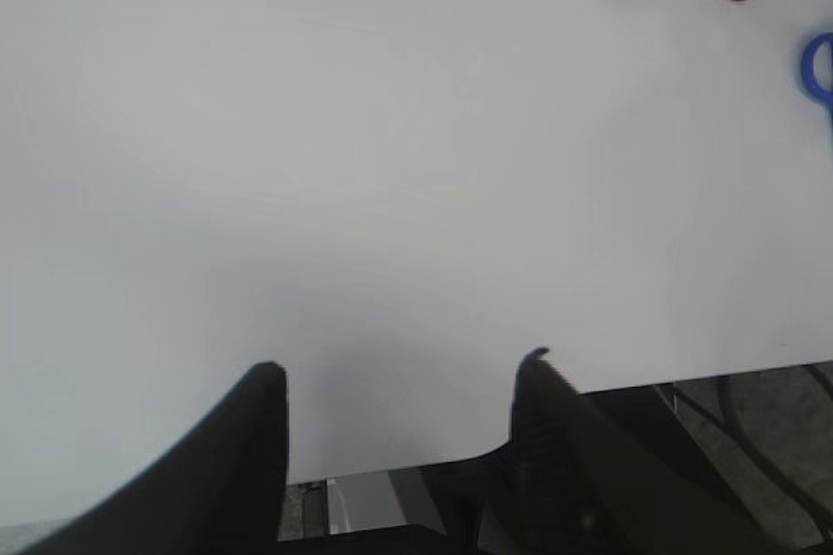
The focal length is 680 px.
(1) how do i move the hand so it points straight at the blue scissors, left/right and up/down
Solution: 21.1 cm to the right, 1.9 cm up
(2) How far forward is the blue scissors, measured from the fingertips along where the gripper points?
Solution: about 25.7 cm
